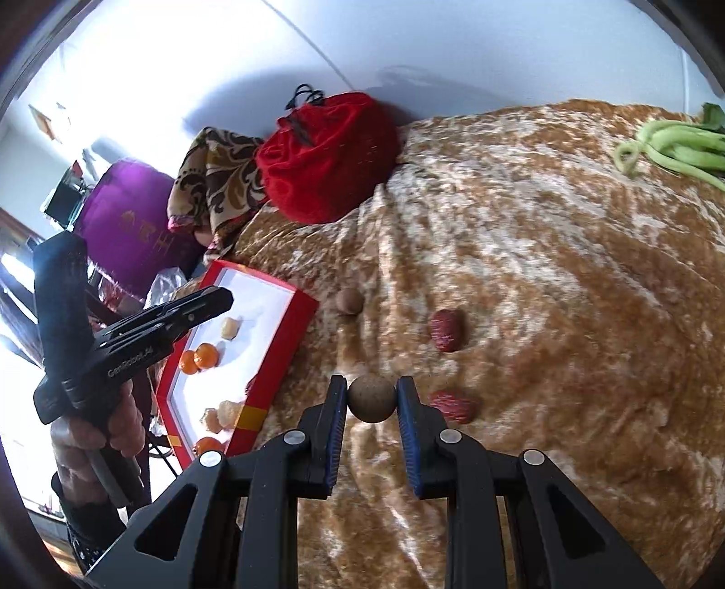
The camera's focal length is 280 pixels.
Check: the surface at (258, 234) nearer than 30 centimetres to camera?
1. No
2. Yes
1

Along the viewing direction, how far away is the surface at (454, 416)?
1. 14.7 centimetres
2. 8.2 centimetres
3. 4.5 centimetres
1

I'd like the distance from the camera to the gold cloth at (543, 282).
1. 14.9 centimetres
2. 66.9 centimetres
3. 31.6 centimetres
1

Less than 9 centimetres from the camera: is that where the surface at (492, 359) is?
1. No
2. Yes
1

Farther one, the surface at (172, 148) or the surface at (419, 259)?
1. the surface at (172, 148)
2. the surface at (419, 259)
1

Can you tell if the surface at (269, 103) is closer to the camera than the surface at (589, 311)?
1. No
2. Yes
1

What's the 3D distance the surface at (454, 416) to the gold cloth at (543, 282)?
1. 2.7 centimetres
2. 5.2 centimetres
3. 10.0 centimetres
3

